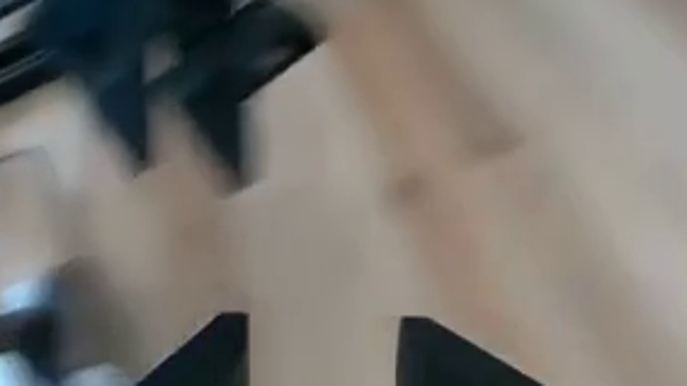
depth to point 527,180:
40.9 cm
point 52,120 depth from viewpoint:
60.5 cm
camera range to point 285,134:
49.7 cm
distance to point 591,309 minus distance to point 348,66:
-17.1 cm
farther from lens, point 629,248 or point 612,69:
point 612,69
